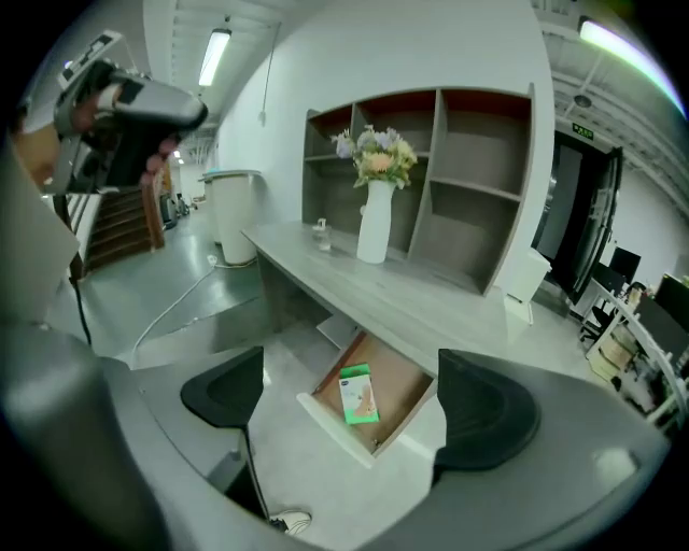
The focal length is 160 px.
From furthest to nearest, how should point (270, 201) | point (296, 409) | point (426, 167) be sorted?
point (270, 201)
point (296, 409)
point (426, 167)

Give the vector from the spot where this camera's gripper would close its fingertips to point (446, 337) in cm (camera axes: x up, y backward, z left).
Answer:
(-6.1, -13.9, -17.9)

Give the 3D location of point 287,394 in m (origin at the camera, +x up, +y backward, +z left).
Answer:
(-0.666, -0.730, 0.319)

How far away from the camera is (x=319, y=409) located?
27.0cm

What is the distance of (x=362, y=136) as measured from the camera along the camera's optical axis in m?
0.369

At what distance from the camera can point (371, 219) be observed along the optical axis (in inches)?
17.28

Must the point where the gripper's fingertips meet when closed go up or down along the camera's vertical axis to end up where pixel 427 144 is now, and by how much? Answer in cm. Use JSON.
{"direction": "up", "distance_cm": 48.7}

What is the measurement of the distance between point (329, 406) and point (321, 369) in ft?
2.058

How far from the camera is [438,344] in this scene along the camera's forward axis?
23.1cm

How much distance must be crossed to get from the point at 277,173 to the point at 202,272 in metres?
1.018

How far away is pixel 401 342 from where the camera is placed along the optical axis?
0.233 metres

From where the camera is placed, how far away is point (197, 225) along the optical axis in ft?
7.430

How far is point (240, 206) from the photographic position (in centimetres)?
106.3

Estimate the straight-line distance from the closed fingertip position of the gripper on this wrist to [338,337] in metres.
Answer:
0.678

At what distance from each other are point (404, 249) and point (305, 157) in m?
0.645

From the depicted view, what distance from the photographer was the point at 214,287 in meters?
0.943

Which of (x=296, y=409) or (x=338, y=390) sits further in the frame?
(x=296, y=409)

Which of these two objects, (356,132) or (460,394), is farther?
(356,132)

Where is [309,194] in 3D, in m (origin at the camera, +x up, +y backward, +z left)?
(0.410, -0.799, 0.197)

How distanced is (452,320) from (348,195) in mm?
677

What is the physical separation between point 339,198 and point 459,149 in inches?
21.91

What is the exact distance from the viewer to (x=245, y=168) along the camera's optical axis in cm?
159.0

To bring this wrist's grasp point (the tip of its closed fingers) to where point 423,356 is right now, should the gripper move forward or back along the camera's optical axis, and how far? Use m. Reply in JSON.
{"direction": "forward", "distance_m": 0.105}

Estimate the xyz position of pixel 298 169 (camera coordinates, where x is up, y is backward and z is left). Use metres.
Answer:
(0.676, -0.947, 0.317)

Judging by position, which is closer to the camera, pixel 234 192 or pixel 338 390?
pixel 338 390

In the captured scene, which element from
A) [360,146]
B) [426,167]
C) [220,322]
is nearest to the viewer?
[360,146]

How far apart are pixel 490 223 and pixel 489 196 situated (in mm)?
83
